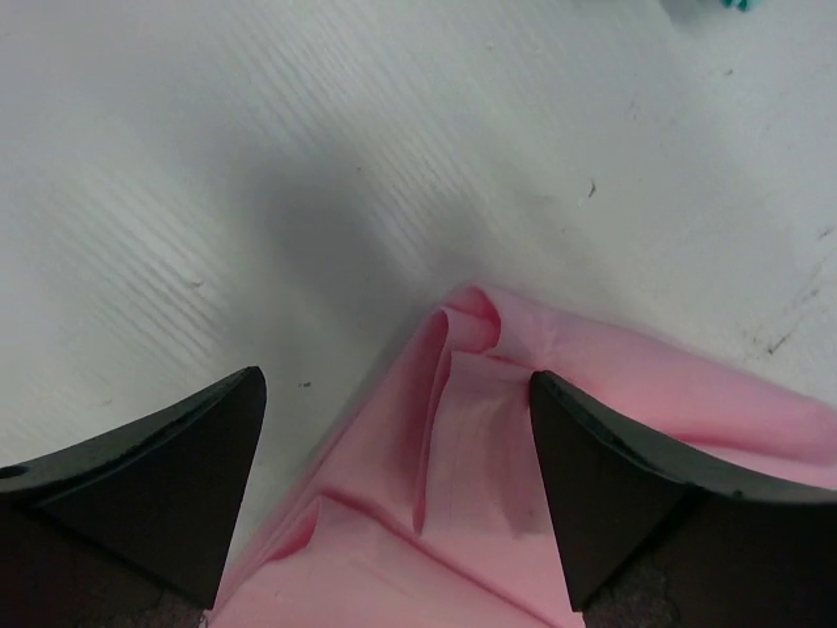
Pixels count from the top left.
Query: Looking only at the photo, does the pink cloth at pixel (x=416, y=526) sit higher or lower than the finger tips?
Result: lower
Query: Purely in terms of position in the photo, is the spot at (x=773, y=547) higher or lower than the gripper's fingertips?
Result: lower
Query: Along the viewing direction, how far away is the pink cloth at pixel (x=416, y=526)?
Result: roughly 18.2 centimeters
